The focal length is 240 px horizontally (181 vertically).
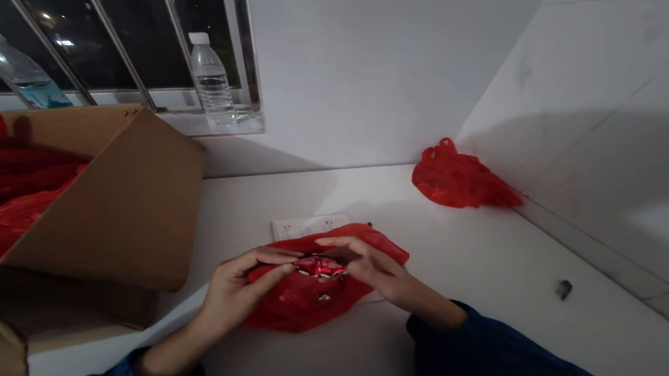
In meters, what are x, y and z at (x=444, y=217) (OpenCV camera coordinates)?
(0.228, 0.083, 0.543)

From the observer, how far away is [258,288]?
0.815 ft

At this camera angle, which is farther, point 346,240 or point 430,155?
point 430,155

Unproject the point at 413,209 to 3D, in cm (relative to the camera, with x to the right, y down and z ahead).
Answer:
(17.0, 6.2, 55.9)

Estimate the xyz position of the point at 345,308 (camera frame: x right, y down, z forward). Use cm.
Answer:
(1.3, 22.3, 34.3)

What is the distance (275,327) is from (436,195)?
0.474 meters

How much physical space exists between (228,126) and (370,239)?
1.495 ft

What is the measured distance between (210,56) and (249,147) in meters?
0.243

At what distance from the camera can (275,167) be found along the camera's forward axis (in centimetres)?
61.8

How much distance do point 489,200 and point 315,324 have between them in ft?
1.652

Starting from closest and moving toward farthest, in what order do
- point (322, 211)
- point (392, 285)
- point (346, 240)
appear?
point (392, 285), point (346, 240), point (322, 211)

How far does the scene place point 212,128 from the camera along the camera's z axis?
21.24 inches

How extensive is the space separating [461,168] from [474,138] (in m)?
0.126

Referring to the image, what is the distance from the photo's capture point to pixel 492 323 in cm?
28.6

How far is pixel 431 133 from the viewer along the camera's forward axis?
0.676 metres

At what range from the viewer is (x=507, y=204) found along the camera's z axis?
595mm

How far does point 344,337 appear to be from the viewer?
33.6 cm

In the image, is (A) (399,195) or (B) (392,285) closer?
(B) (392,285)

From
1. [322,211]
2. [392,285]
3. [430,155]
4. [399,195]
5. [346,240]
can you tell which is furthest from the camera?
[430,155]

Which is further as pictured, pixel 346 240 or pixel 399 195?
pixel 399 195

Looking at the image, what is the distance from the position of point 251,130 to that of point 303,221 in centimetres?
30.3

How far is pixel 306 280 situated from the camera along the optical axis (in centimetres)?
36.0

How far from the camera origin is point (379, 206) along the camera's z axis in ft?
1.817
